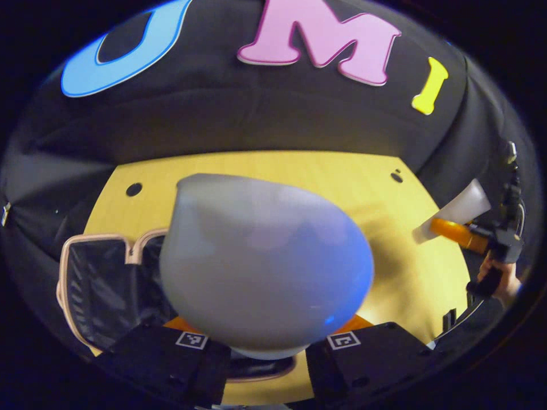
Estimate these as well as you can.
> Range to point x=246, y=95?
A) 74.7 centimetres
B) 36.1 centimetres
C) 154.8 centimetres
B
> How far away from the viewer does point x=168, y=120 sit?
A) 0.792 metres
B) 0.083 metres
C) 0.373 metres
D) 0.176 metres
C
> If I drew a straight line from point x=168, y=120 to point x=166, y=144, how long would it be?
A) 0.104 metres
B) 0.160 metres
A
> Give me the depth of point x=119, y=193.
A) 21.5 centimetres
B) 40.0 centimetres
B
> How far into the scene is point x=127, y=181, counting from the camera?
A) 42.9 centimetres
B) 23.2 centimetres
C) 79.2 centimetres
A
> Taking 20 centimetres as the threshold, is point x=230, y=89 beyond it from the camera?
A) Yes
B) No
A
